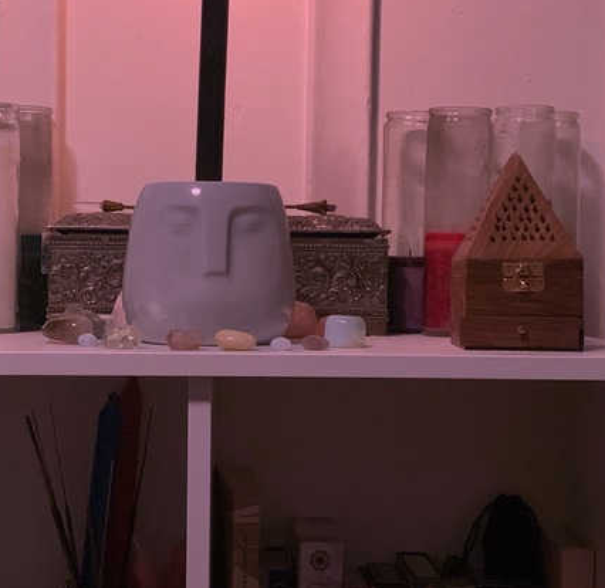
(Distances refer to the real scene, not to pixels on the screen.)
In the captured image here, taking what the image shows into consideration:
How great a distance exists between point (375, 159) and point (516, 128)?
5.5 inches

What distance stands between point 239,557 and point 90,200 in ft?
1.29

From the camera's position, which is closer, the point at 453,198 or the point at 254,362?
the point at 254,362

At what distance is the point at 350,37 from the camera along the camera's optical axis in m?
1.10

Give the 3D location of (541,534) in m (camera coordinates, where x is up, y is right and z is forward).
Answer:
(-0.22, 0.22, 1.02)

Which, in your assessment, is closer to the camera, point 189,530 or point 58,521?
point 189,530

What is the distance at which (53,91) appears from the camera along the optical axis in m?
1.05

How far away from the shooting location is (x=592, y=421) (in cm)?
100

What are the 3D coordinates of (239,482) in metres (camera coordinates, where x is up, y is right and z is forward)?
(-0.17, -0.06, 0.95)

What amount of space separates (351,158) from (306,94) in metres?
0.09

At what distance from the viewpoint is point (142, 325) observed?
845mm

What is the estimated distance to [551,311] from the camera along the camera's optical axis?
84 cm

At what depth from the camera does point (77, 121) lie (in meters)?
1.07

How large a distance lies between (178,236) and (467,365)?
0.78ft

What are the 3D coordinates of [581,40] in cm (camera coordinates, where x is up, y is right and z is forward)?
(25, 27, 110)

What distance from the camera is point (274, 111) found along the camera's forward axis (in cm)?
110

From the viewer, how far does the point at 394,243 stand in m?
1.04

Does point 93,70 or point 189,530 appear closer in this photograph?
point 189,530

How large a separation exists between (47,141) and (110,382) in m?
0.24

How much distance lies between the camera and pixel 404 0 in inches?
43.0

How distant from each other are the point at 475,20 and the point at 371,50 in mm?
108
